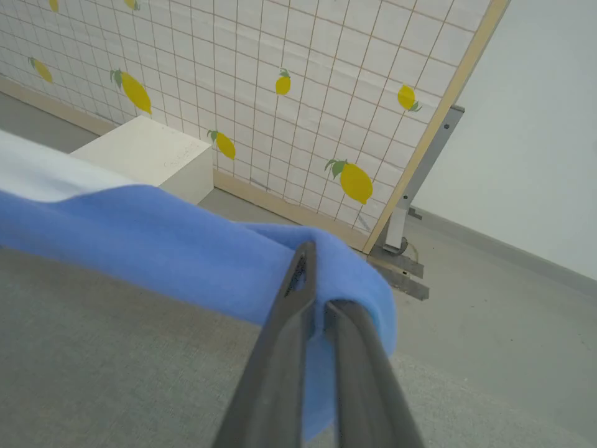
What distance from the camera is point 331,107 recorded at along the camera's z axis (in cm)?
60.0

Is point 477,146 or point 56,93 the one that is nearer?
point 477,146

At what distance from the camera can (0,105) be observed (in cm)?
98.1

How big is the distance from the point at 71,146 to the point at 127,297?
87.7cm

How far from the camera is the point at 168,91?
736 mm

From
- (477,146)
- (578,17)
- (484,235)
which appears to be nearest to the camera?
(578,17)

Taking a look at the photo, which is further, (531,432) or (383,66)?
(383,66)

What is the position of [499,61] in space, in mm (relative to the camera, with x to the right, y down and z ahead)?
(408, -331, 596)

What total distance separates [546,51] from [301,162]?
531 mm

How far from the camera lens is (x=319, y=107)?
0.611 metres

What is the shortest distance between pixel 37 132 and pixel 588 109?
1.427 m

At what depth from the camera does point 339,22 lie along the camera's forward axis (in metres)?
0.502

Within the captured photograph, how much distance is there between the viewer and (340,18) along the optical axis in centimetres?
49.8

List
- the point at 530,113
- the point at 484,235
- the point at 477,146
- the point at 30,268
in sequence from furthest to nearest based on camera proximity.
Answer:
the point at 484,235, the point at 477,146, the point at 530,113, the point at 30,268

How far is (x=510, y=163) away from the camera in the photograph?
0.712 meters

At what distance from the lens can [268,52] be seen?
0.581 metres

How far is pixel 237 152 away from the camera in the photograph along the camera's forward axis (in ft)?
2.541

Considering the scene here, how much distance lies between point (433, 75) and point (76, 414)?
1.972ft

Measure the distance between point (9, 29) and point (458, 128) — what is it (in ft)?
3.954

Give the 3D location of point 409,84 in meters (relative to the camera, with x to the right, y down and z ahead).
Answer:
(0.193, -0.241, 0.520)

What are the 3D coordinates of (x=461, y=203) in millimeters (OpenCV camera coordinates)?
(452, -56, 831)

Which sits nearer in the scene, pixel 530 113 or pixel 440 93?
pixel 440 93

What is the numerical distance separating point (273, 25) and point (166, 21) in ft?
0.799
